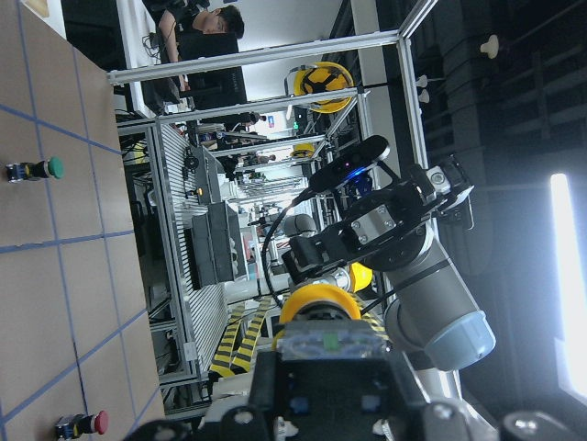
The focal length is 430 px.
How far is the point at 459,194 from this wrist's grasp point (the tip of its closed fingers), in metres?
0.32

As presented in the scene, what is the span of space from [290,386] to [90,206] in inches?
40.51

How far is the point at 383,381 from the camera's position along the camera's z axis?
131mm

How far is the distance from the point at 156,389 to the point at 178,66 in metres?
1.02

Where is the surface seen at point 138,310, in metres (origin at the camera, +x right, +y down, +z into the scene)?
(-0.463, 0.260, 1.248)

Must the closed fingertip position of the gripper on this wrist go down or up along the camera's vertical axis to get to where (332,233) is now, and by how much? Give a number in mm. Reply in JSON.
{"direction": "up", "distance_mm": 47}

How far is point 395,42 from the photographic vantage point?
60.11 inches

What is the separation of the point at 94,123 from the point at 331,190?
0.97 m

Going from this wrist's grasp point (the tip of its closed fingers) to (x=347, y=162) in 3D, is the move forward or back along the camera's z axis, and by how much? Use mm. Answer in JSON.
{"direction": "forward", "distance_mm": 253}

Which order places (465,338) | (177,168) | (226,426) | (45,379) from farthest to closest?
(177,168) → (45,379) → (465,338) → (226,426)

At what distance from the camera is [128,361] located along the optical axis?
1117 millimetres

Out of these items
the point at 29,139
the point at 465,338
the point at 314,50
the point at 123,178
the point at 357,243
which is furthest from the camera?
the point at 314,50

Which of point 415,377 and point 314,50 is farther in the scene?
point 314,50

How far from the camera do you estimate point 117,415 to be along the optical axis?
99.2cm

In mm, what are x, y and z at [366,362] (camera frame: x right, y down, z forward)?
(22, 44, 134)

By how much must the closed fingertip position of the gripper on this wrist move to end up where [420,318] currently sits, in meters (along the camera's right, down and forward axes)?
(0.123, 0.047, 0.301)

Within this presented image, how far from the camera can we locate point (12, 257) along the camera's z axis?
2.254ft

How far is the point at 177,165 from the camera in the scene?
2.21 metres

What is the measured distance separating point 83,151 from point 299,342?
1057 millimetres

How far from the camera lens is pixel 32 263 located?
74.2 cm

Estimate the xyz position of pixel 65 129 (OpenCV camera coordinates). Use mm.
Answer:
(-523, -211, 965)

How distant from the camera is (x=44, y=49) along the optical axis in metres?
0.92

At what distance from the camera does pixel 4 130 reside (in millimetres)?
720

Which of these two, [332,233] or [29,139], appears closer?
[332,233]

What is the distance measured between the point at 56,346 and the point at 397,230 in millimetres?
695

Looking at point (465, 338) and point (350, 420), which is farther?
point (465, 338)

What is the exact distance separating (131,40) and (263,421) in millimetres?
2293
